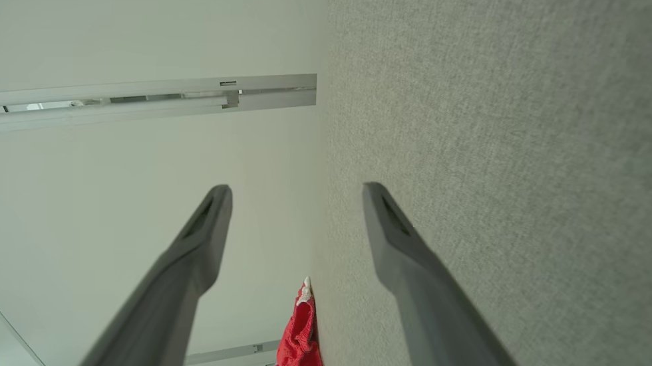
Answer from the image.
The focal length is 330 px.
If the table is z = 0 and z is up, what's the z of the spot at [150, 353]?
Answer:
around 13.4 cm
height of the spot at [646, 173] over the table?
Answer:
around 0.0 cm
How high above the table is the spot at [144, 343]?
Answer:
around 13.5 cm
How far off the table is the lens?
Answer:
around 11.9 cm
